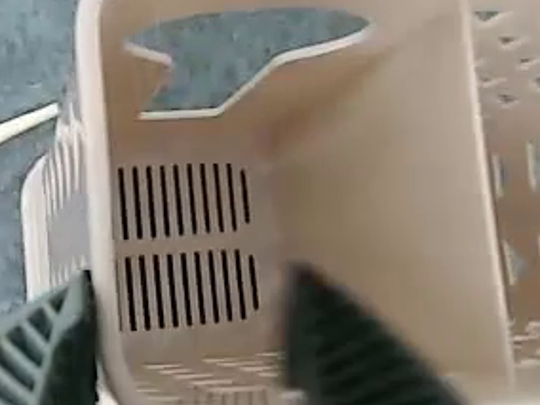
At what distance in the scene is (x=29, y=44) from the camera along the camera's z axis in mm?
269

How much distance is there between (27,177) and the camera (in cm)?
25.3

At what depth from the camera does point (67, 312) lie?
0.12m

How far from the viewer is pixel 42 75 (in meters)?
0.27

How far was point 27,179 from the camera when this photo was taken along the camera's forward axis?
0.25 meters

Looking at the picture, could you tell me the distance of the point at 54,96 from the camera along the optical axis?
26.9cm

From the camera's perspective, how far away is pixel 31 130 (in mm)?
265
